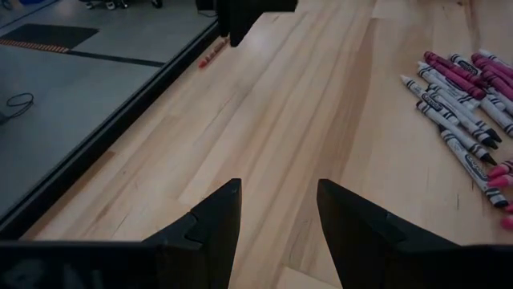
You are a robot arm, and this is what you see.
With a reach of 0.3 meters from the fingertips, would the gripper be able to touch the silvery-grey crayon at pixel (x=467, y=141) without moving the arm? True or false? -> true
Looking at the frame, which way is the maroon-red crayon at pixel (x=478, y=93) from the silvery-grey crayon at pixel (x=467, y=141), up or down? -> up
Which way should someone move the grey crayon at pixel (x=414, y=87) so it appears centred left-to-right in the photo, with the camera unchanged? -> left
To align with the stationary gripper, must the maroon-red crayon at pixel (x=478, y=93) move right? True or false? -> false
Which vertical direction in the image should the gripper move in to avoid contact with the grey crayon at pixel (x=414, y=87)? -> down
